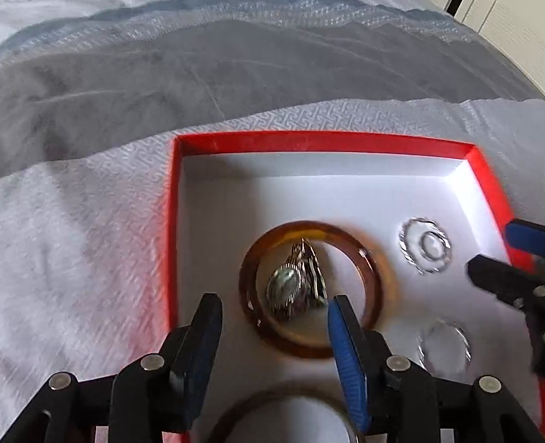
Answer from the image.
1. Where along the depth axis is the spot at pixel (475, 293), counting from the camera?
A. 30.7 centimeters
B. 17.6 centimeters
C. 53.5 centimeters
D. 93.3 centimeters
B.
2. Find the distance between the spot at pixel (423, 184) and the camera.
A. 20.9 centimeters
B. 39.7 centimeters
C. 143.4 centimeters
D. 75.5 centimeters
A.
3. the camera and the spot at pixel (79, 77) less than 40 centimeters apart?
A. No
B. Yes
B.
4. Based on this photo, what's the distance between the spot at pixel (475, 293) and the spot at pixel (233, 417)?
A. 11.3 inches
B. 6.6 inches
B.
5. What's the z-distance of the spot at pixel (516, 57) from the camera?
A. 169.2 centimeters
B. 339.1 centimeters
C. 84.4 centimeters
C.
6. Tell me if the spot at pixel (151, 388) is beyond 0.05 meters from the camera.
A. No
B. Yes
B.
